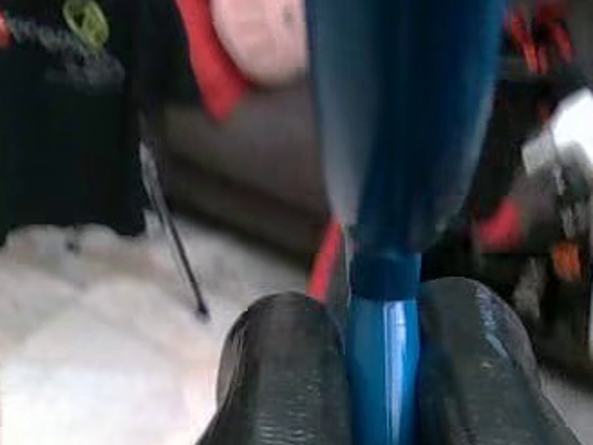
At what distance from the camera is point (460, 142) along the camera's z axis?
0.068 metres

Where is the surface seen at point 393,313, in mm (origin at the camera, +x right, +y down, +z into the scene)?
(11, 10, 79)

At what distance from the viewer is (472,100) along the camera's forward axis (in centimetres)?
6.6

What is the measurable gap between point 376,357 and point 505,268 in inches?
11.16

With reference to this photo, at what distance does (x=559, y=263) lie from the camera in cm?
33.2

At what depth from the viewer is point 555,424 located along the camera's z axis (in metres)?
0.067

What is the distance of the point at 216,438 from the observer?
6.7cm

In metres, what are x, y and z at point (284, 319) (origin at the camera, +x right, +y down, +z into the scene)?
(-0.001, 0.011, 0.083)

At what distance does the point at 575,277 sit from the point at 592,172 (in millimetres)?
47

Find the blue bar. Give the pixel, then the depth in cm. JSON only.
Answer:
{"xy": [389, 373], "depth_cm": 7.6}

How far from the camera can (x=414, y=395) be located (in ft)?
0.248

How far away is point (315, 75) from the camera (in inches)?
2.73

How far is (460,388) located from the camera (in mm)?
70
